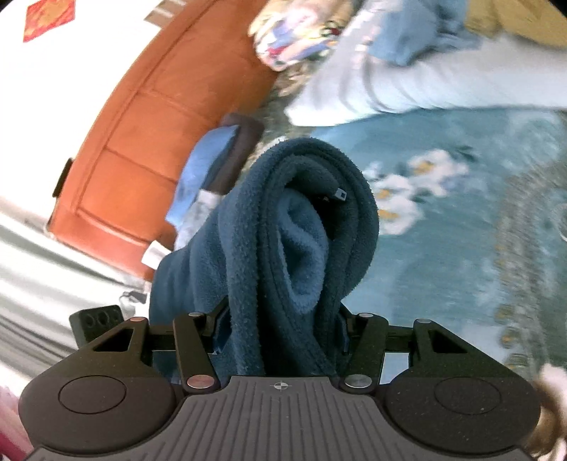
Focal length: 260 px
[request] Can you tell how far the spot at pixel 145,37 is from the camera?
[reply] It's 87.7 centimetres away.
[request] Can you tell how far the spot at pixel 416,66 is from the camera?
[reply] It's 31.5 centimetres away.
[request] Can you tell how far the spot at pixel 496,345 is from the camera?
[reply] It's 17.5 centimetres away.
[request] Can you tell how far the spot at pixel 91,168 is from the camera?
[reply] It's 83.9 centimetres away.
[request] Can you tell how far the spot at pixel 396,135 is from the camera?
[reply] It's 39.5 centimetres away.
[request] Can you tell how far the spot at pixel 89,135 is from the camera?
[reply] It's 81.5 centimetres away.
